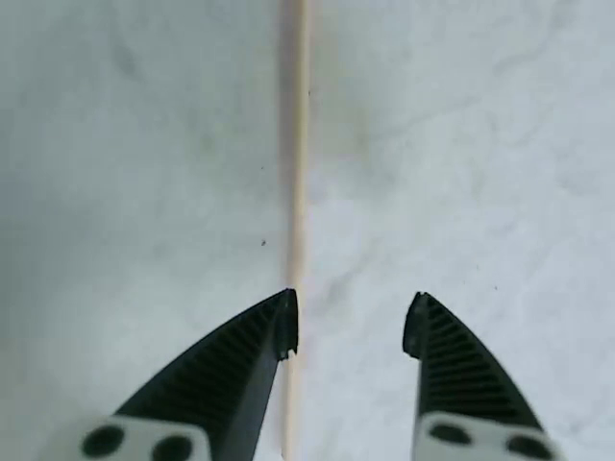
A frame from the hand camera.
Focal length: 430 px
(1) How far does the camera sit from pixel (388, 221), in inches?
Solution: 6.6 in
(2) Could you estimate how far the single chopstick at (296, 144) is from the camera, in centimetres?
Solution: 15.9 cm
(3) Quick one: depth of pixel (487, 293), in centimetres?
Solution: 18.0 cm
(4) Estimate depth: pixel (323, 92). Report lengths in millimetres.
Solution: 157 mm
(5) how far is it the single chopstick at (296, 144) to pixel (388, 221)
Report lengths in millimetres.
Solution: 46 mm
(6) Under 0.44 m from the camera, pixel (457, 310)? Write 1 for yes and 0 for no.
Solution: 1
